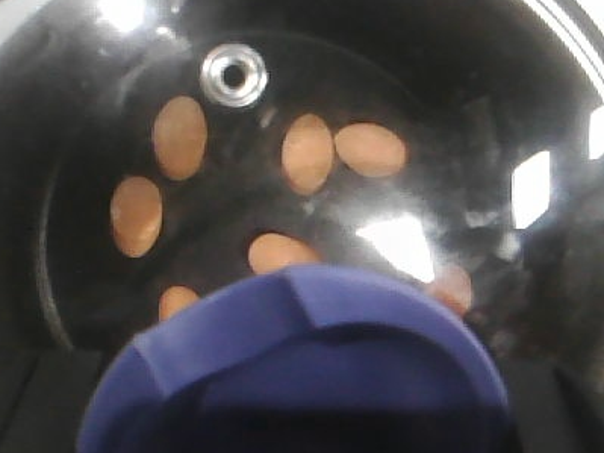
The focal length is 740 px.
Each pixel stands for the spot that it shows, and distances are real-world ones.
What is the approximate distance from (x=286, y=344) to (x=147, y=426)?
0.017 m

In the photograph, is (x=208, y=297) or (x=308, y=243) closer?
(x=208, y=297)

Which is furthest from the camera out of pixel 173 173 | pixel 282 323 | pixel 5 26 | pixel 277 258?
pixel 277 258

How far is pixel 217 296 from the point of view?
0.076 m

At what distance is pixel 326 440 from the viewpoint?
0.087 m

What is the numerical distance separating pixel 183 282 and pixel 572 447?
6.69 inches

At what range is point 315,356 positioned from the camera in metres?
0.080

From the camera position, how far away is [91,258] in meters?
0.227

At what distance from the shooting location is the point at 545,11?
138mm

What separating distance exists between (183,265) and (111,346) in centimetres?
3.4

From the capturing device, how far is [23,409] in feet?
0.282

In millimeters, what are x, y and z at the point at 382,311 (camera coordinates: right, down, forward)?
(8, 9, 76)

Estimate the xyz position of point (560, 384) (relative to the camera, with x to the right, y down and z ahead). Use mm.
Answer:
(34, 21, 98)

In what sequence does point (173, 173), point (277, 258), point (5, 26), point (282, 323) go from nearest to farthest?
point (282, 323), point (5, 26), point (173, 173), point (277, 258)

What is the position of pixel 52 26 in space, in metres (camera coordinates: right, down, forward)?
(-0.048, -0.038, 0.142)

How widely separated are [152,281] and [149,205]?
25 mm

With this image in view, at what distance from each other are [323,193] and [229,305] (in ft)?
0.523

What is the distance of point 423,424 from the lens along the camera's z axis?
0.087 metres

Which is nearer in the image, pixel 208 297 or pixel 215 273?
pixel 208 297

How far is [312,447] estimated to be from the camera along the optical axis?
0.287ft

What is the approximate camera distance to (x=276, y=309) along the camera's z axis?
7.6cm

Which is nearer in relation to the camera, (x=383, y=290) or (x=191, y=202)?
(x=383, y=290)
